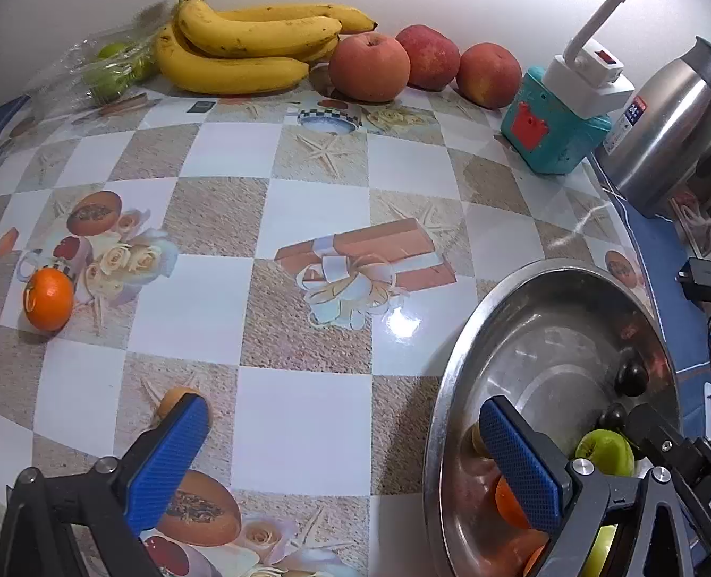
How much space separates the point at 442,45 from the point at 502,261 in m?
0.235

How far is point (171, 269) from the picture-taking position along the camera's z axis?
0.166 meters

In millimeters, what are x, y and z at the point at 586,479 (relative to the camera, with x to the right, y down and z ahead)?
(61, 48, 58)

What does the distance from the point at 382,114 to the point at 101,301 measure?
10.18 inches

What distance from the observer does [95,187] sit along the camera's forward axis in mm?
182

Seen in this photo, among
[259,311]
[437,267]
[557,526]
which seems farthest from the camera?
[437,267]

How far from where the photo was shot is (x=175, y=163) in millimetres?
199

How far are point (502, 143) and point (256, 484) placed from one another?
0.337 meters

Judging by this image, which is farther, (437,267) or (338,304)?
(437,267)

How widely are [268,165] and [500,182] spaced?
7.25 inches

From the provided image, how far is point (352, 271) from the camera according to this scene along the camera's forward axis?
183 millimetres

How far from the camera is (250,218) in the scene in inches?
7.42

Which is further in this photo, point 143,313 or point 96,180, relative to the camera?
point 96,180

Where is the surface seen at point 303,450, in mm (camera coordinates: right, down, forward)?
(-24, 76, 138)

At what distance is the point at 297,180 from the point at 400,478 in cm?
18.7

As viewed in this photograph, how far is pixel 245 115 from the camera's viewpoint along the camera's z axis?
0.756 feet

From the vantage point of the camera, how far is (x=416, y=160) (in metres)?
0.234

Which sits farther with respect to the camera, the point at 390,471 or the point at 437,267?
the point at 437,267

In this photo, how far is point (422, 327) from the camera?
0.575 feet

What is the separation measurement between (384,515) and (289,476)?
50mm

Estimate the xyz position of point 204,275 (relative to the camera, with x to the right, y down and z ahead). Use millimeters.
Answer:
(-84, -8, 168)

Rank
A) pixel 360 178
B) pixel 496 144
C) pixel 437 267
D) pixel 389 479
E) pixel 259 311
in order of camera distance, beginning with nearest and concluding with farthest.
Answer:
pixel 389 479 → pixel 259 311 → pixel 437 267 → pixel 360 178 → pixel 496 144

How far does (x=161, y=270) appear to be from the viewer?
0.540ft
